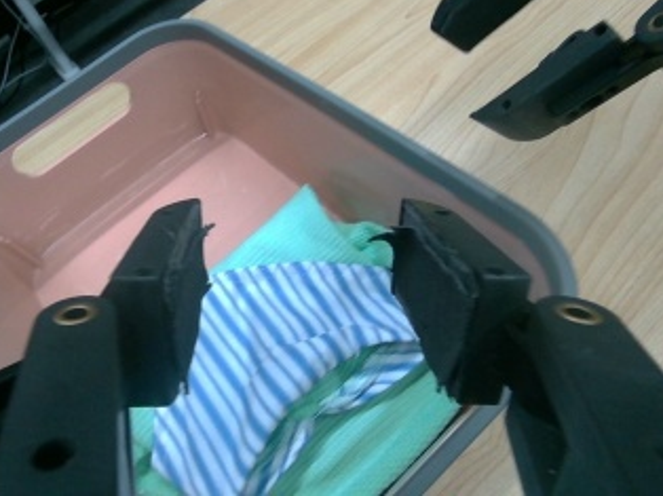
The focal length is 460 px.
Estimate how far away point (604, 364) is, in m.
0.061
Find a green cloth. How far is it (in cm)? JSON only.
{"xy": [368, 440], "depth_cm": 20.4}
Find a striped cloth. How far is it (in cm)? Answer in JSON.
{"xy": [294, 315], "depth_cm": 22.2}
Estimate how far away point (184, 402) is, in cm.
21.1
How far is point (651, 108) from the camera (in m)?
0.273
